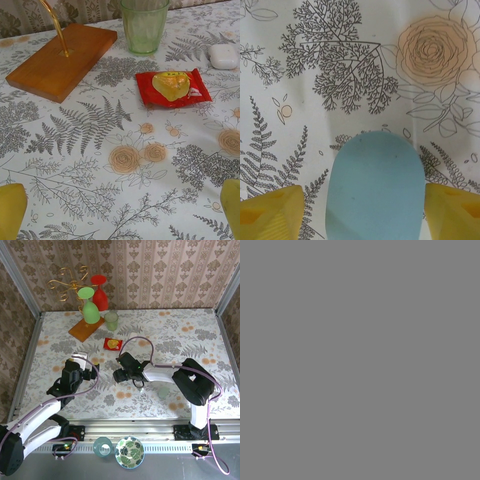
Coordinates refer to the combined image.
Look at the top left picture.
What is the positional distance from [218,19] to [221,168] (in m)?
0.387

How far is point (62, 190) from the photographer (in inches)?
9.18

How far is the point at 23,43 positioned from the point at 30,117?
241mm

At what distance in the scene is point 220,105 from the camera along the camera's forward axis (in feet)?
0.977

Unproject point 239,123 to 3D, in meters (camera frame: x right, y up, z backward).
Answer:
(0.170, -0.005, -0.276)

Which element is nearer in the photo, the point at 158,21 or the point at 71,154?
the point at 71,154

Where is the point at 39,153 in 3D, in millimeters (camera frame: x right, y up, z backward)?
(-111, -46, -267)

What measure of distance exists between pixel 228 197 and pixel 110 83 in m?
0.284

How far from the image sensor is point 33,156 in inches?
10.41

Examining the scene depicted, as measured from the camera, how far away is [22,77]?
343 millimetres

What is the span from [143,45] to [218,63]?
0.450ft

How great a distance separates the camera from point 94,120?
29.6cm

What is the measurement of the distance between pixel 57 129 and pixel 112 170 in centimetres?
10.7

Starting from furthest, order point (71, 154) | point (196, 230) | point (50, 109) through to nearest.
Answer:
1. point (50, 109)
2. point (71, 154)
3. point (196, 230)

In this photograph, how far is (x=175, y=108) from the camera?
0.982ft

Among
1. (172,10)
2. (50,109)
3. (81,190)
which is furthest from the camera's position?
(172,10)

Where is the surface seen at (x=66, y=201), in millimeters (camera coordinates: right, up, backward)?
(-63, -95, -225)

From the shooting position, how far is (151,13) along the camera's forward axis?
1.025 ft

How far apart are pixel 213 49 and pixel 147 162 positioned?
9.96 inches

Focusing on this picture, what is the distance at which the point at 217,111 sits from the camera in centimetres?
29.1

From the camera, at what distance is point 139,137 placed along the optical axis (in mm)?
273

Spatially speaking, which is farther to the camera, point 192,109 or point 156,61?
point 156,61
